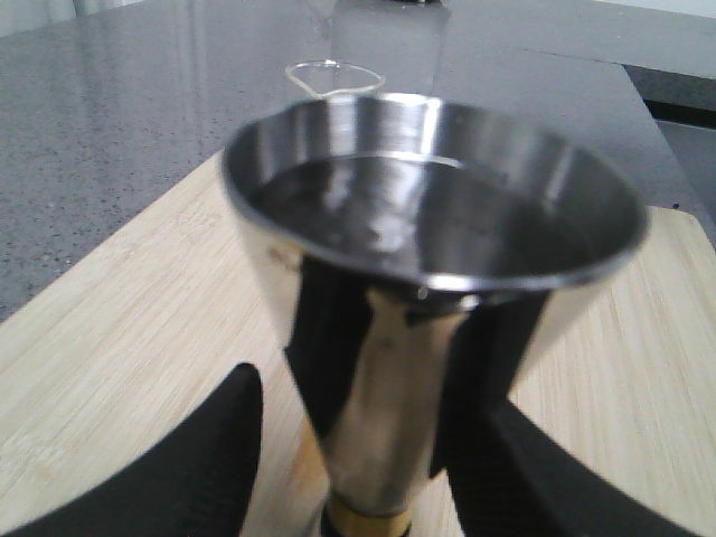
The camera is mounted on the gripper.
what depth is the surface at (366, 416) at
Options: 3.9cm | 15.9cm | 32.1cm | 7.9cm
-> 7.9cm
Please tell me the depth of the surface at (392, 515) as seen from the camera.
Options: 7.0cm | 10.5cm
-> 10.5cm
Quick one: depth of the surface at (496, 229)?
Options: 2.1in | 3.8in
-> 3.8in
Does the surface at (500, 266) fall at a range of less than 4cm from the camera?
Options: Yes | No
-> No
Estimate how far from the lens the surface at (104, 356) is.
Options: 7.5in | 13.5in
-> 7.5in
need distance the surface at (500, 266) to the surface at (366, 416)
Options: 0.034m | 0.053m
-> 0.034m
